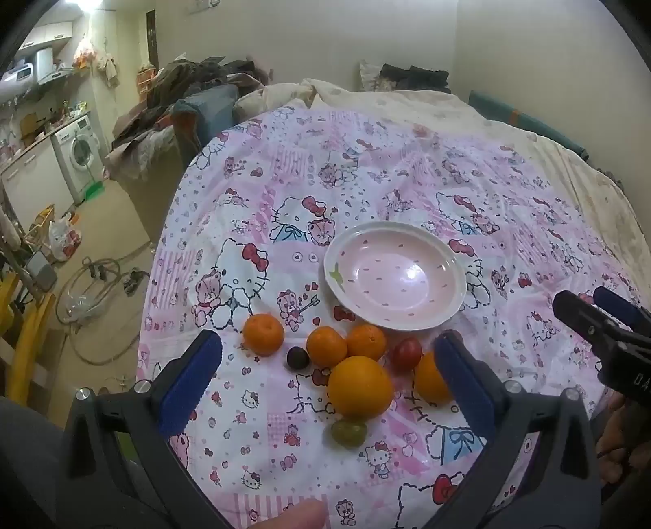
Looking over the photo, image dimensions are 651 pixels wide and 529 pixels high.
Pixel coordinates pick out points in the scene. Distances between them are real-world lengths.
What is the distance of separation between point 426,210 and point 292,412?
41.3cm

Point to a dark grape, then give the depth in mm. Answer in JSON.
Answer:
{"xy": [298, 358], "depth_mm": 243}

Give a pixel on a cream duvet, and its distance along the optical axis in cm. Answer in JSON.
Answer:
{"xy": [407, 102], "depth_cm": 110.3}

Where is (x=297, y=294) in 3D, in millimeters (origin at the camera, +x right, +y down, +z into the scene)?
(-36, 41, 306)

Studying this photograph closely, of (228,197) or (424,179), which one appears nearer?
(228,197)

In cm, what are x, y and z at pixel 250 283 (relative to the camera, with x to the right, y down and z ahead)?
(-9.7, 2.8, 30.6)

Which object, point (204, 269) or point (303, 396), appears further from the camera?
point (204, 269)

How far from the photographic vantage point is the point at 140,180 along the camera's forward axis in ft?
2.027

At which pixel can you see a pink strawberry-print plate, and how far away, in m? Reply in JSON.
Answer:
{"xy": [441, 315], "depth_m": 0.277}

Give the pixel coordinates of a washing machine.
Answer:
[81,154]

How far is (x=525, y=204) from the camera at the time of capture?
481mm

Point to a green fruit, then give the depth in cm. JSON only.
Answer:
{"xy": [348, 433], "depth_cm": 17.9}

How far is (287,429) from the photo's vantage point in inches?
7.53

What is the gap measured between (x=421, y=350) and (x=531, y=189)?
2.253 feet

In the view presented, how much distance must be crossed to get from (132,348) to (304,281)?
0.855 meters

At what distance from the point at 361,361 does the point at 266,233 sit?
0.240 m

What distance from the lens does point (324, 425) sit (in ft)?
0.655

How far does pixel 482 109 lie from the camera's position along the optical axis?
109.8 centimetres

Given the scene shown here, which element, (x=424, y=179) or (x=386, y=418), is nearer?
(x=386, y=418)

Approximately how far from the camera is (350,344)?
0.249m

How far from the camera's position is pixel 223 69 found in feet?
2.189

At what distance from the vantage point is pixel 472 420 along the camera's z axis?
0.206 ft
